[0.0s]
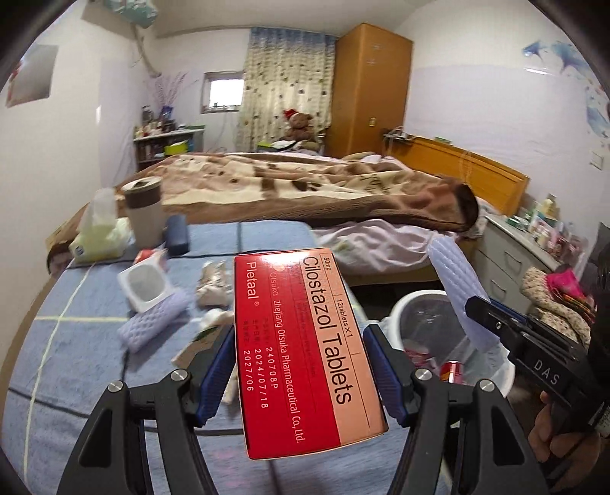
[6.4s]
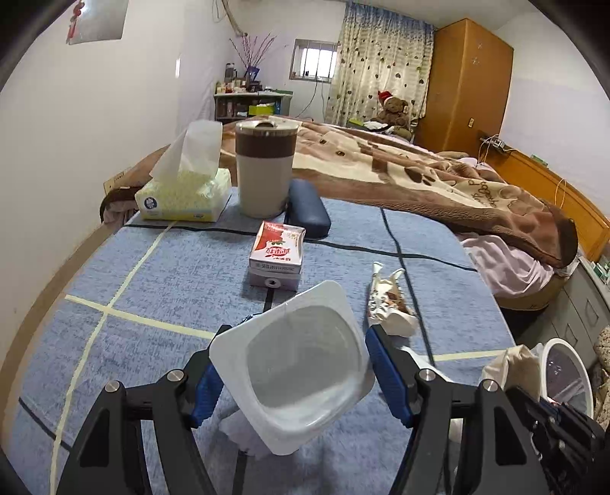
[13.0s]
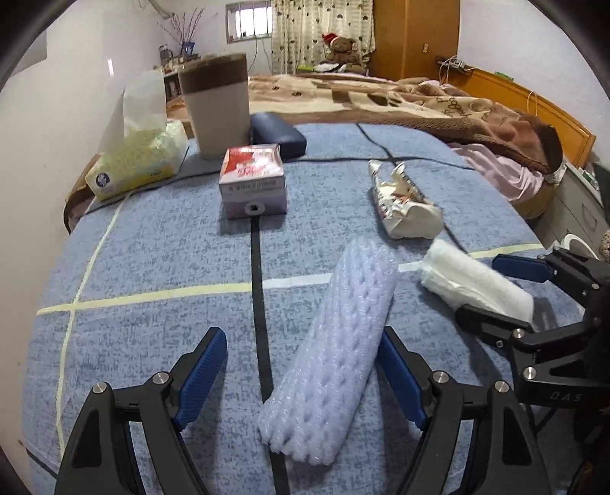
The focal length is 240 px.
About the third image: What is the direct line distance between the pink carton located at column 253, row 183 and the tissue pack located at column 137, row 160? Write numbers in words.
Seven inches
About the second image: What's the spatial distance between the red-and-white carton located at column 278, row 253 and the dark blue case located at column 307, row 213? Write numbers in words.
Four inches
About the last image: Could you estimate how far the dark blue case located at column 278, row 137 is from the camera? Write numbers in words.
Ten inches
